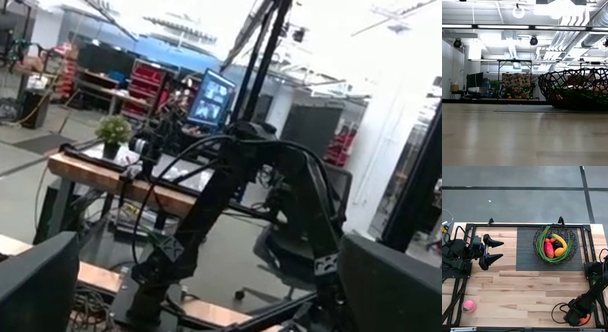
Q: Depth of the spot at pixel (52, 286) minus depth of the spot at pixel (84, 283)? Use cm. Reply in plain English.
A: Roughly -68.0 centimeters.
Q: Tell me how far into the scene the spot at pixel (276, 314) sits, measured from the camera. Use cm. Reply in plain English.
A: It's roughly 70.5 centimeters from the lens.
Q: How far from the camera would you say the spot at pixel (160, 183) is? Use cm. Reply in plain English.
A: 180.4 centimeters.
